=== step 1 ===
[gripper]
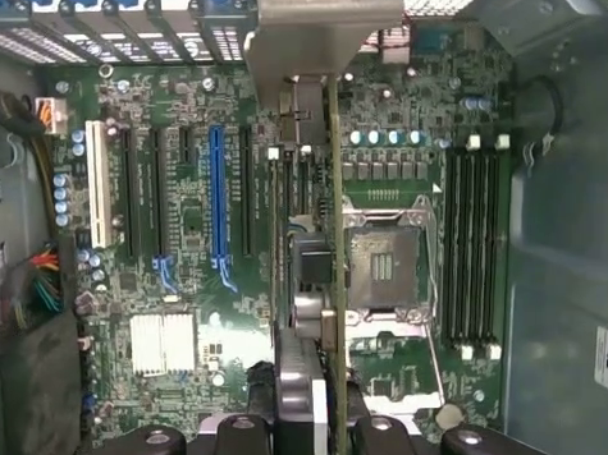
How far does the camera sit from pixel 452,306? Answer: 36.9 centimetres.
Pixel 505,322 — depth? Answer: 37.5 centimetres.
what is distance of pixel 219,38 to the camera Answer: 27.4 centimetres.
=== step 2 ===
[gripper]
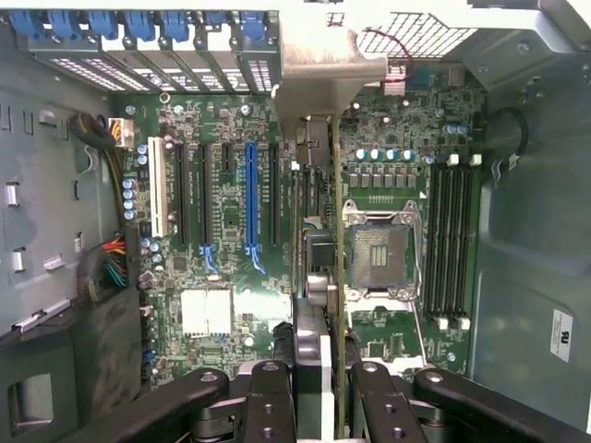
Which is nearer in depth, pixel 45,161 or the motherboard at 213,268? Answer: Pixel 45,161.
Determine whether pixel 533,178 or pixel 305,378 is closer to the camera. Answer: Pixel 305,378.
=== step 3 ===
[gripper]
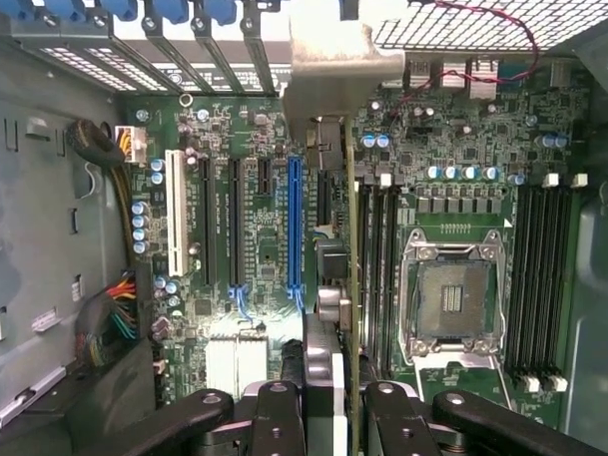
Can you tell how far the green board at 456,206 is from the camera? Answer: 27.6 centimetres.
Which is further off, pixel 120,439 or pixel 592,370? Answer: Pixel 592,370.
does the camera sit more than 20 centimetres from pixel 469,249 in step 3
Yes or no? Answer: Yes.
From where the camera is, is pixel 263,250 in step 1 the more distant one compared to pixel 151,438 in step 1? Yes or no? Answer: Yes.
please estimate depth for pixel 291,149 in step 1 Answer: 34.5 centimetres.
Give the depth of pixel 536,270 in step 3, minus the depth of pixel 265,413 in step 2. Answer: 20.4 centimetres.
